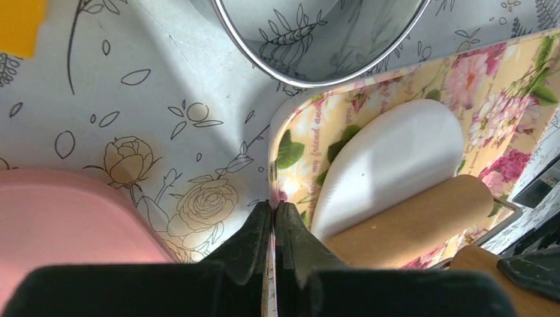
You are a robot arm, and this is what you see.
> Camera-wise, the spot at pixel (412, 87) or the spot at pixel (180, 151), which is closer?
The spot at pixel (180, 151).
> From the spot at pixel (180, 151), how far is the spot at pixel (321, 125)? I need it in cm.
Approx. 6 centimetres.
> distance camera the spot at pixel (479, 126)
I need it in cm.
Approx. 21 centimetres.
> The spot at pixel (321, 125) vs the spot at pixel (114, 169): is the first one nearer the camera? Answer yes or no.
No.
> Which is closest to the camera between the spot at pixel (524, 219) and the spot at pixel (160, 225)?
The spot at pixel (160, 225).
